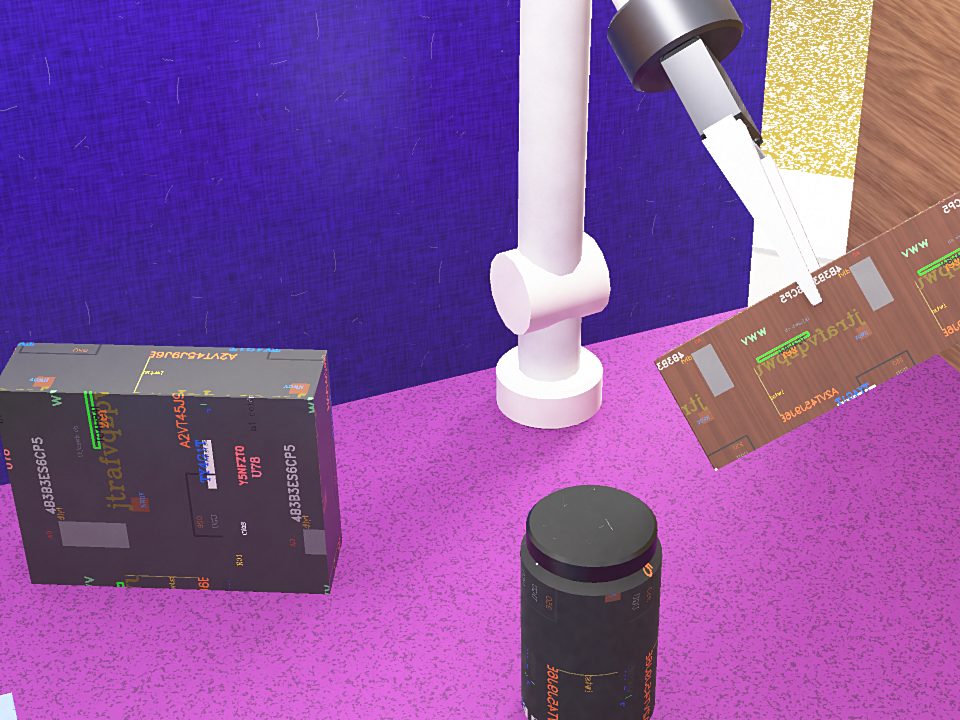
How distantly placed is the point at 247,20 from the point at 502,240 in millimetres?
329

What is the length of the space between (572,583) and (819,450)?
382 mm

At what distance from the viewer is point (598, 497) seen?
991 mm

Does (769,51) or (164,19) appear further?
(769,51)

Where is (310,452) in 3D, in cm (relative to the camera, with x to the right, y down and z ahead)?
(-10.7, 5.9, 107.8)

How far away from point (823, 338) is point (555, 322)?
1.165 feet

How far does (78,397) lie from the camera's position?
106.8cm

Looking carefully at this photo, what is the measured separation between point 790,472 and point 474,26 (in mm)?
470

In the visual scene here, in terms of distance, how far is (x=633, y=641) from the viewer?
97.5 cm

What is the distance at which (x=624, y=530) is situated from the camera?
964 mm

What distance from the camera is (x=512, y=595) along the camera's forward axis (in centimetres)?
113.7

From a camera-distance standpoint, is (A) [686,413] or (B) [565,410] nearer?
(A) [686,413]

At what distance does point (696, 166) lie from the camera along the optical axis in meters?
1.60

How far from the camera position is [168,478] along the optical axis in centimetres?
109.7

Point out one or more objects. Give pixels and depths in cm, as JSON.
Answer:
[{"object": "jar", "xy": [590, 606], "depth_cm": 95.2}]

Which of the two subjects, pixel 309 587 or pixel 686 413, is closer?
pixel 686 413

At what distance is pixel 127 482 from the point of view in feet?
3.62

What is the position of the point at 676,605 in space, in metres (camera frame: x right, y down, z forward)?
(0.130, 0.162, 1.125)
